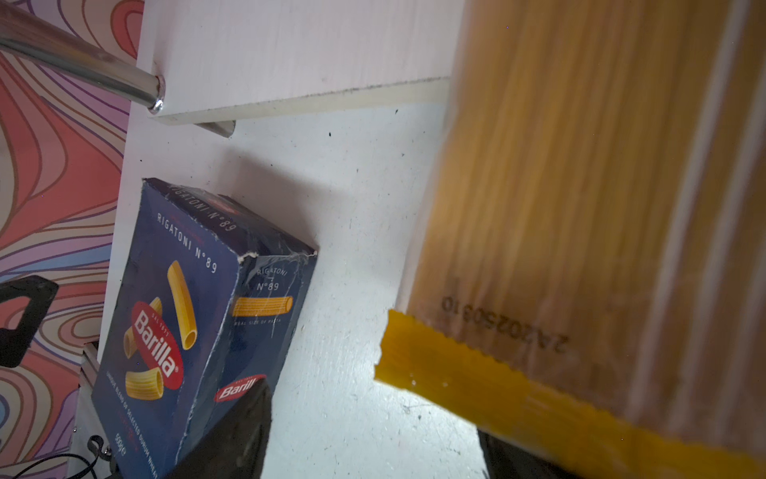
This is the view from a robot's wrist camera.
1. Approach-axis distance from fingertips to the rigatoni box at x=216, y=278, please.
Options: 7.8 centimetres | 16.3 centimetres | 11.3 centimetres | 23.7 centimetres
7.8 centimetres
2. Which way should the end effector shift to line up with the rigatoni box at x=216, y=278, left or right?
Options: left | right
left
